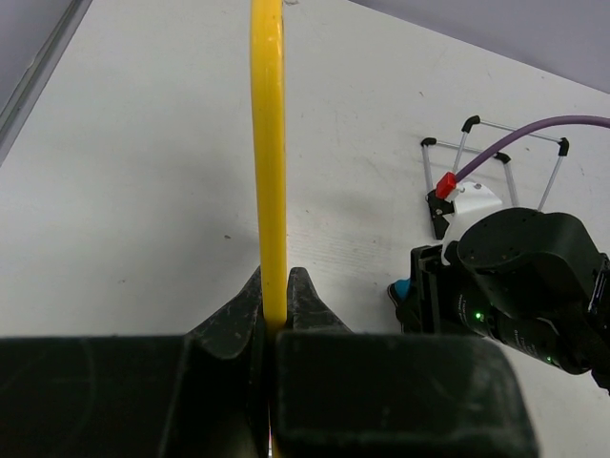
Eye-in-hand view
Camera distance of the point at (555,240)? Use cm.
I'd say 21.8 cm.
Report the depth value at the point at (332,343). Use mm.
About 34 mm.
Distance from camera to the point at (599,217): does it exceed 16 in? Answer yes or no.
yes
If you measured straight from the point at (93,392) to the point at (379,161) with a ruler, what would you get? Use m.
It comes to 0.533 m.
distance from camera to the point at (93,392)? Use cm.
It's about 3.2 cm away.
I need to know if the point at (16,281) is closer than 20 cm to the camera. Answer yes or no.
no
